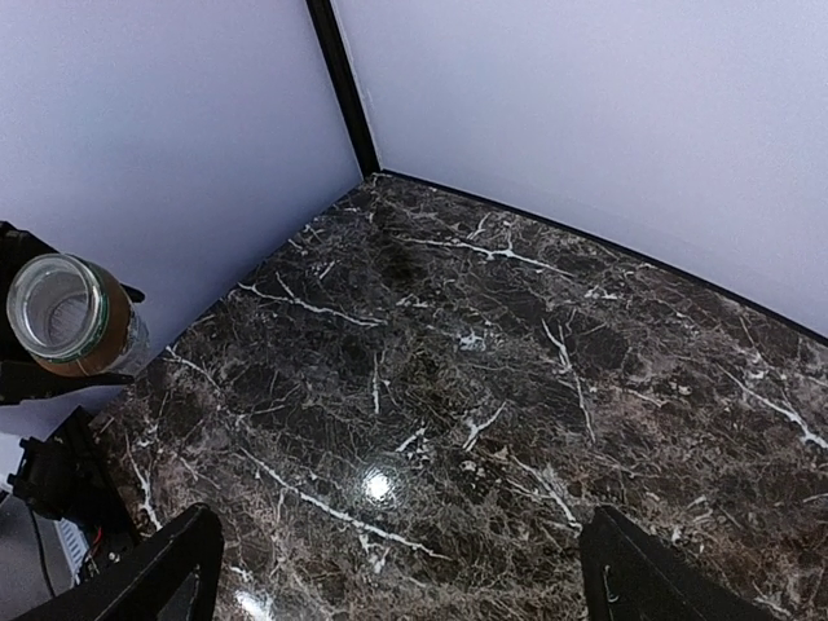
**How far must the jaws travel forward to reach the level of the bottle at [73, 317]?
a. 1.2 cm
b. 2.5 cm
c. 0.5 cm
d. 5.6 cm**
d

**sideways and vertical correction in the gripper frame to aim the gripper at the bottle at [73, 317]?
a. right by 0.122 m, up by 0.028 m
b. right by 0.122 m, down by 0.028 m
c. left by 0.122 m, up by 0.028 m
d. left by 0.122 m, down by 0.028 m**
c

